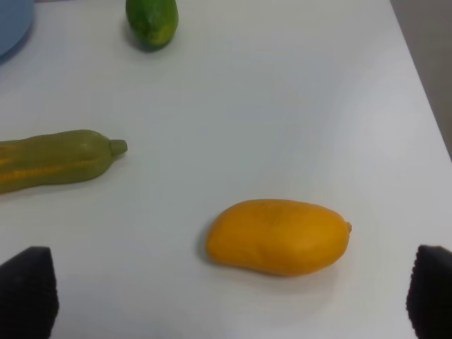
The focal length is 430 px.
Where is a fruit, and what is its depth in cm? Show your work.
Location: (275, 236)
Edge pixels: (211, 226), (346, 247)
Size in pixels = sqrt((346 - 211)^2 + (247 - 226)^2) = 137 px
True size: about 11.3 cm
Depth = focal length * true size / size in pixels = 430 * 11.3 / 137 = 35.5 cm
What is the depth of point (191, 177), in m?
0.444
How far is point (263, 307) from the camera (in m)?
0.368
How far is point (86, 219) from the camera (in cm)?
41.9
